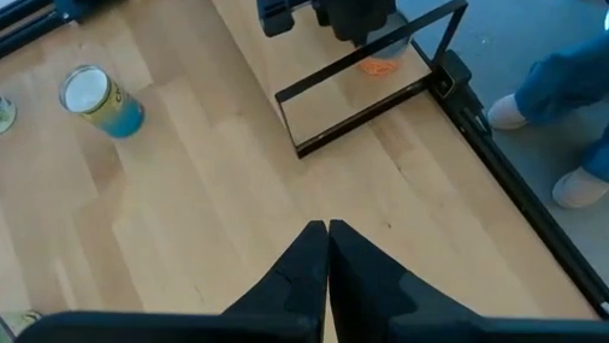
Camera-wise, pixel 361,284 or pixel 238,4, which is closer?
pixel 361,284
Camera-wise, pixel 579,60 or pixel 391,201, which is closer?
pixel 391,201
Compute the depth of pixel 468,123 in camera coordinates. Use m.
0.518
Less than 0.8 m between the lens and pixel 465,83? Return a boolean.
True
